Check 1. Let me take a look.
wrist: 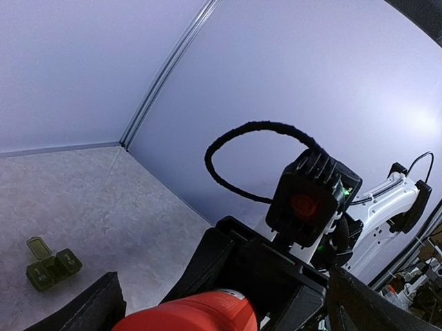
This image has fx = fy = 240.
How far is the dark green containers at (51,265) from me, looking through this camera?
Approximately 0.281 metres
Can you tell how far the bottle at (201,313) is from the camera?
Approximately 0.076 metres
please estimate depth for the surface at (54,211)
Approximately 0.382 metres
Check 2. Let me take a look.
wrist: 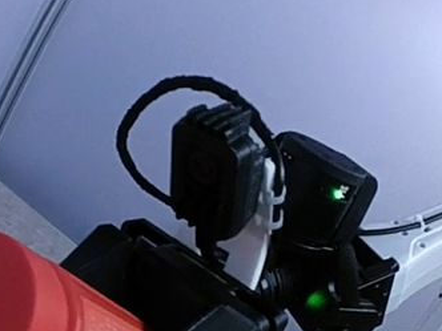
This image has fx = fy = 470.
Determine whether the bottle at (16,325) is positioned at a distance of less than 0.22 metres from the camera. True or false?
True
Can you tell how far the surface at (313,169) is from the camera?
Approximately 0.273 metres
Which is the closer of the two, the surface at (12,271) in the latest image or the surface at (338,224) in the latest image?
The surface at (12,271) in the latest image
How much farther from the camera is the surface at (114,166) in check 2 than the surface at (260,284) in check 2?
Approximately 0.568 metres
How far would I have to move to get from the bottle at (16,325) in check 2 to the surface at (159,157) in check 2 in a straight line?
Approximately 0.670 metres
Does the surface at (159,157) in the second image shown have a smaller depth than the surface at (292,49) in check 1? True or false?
False
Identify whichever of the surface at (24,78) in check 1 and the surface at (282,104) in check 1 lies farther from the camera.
The surface at (282,104) in check 1
